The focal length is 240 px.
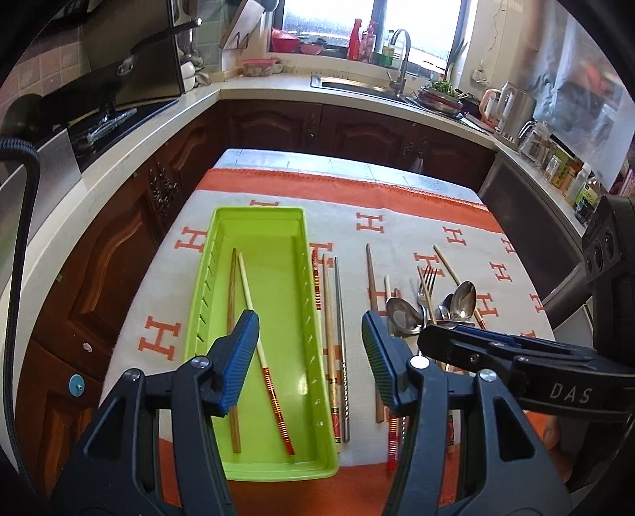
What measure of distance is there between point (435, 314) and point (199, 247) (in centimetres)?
33.1

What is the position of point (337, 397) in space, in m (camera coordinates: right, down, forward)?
(0.026, 0.145, 0.206)

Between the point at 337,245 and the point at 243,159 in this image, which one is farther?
the point at 243,159

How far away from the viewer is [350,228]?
375mm

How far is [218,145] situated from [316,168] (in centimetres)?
50.0

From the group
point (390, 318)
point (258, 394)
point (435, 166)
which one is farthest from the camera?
point (435, 166)

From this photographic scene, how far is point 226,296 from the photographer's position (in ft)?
0.87

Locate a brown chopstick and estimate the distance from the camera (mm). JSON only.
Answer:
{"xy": [231, 302], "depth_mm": 260}

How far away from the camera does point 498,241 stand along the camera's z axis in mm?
422

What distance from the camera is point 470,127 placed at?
0.79 m

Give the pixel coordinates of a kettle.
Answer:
(512, 107)

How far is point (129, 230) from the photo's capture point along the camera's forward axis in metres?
0.37

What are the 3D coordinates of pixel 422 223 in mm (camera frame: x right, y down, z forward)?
(203, -47, 413)

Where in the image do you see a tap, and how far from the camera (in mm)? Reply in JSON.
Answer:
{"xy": [404, 61], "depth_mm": 878}

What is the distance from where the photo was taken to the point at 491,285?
0.33 m

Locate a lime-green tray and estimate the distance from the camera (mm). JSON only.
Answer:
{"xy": [199, 318], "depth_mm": 213}

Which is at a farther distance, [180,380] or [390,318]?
[390,318]

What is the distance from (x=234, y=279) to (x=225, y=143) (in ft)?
2.31

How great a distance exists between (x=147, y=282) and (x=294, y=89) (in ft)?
2.34

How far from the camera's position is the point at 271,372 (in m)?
0.22

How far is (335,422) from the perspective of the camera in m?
0.19

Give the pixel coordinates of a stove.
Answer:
(111,119)
